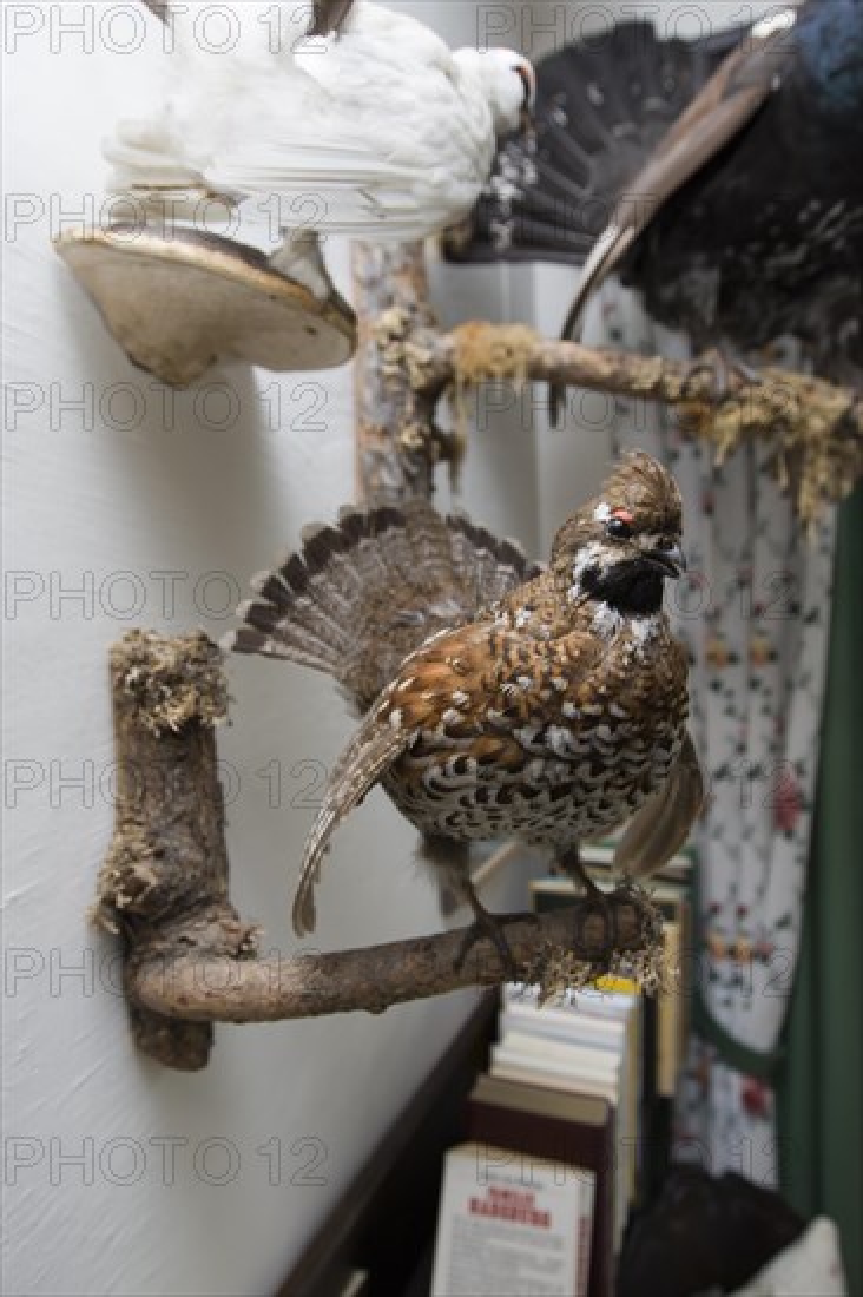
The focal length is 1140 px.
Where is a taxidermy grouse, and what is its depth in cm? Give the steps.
Pixel: (498, 675)
Endpoints: (244, 619), (682, 722)
Size in pixels = sqrt((682 - 244)^2 + (722 - 619)^2) = 450 px
Real size ≈ 24.0 cm
Depth = focal length * real size / size in pixels = 1140 * 24.0 / 450 = 60.8 cm
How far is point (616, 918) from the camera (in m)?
0.657
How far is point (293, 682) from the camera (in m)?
0.857
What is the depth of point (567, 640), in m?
0.588
